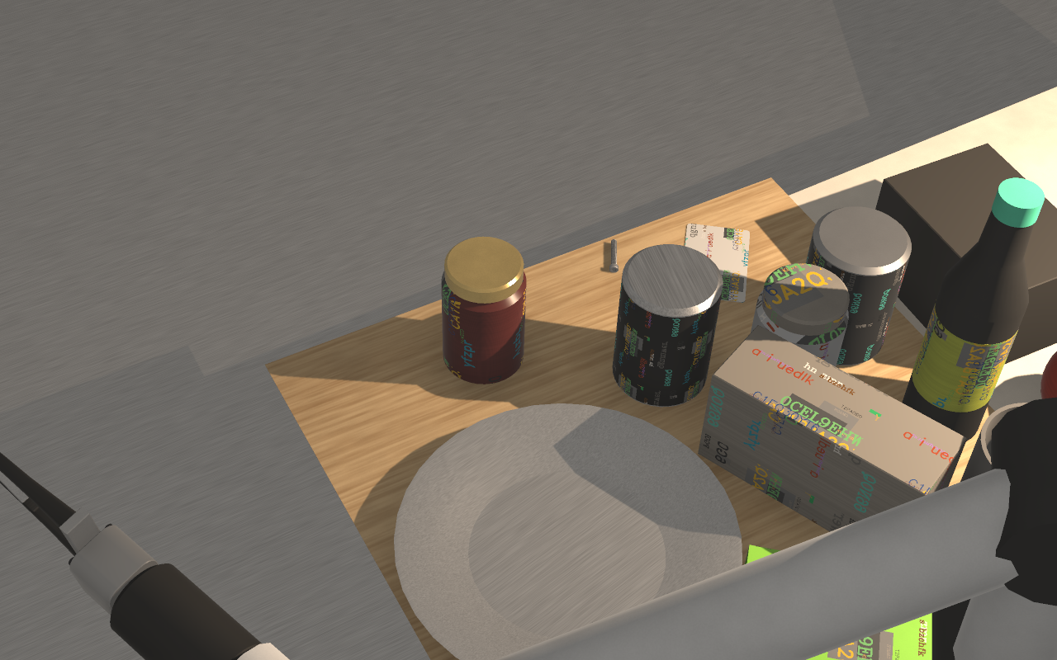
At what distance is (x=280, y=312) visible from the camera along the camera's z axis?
221.5 cm

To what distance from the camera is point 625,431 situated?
3.641 ft

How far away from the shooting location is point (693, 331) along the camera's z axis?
108.5 centimetres

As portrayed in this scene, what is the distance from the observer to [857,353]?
1169mm

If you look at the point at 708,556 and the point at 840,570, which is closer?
the point at 840,570

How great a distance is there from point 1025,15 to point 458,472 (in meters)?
2.062

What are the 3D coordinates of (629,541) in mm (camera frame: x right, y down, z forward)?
(72, 150, 1061)

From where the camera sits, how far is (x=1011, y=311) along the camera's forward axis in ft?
3.374

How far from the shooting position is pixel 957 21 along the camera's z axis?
275.1cm

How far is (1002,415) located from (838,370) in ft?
0.375

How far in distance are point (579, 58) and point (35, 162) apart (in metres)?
0.939

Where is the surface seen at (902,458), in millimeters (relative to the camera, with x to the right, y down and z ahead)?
(252, 86, 1006)

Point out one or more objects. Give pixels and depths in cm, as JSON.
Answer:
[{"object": "bolt", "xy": [613, 256], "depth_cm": 125.0}, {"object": "plate", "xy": [555, 526], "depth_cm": 106.7}]

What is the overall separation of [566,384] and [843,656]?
307 millimetres

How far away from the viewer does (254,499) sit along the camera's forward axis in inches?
78.20

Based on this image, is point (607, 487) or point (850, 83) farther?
point (850, 83)

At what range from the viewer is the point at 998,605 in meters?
0.703
